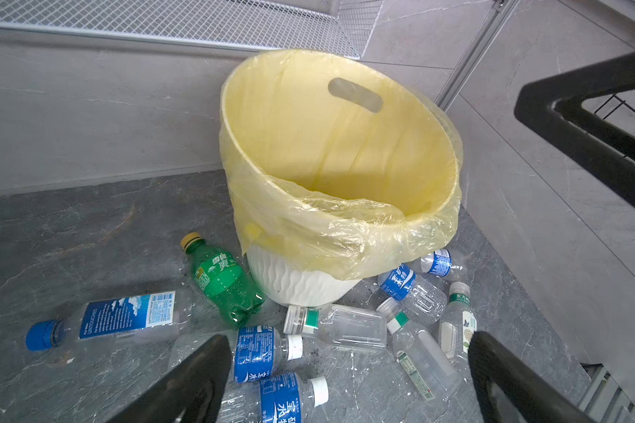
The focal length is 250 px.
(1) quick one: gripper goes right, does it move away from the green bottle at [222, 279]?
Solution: Yes.
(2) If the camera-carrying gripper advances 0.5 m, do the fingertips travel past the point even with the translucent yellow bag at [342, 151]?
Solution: Yes.
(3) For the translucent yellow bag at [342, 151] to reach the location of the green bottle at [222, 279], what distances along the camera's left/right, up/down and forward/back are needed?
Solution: 0.175 m to the left / 0.197 m down / 0.084 m back.
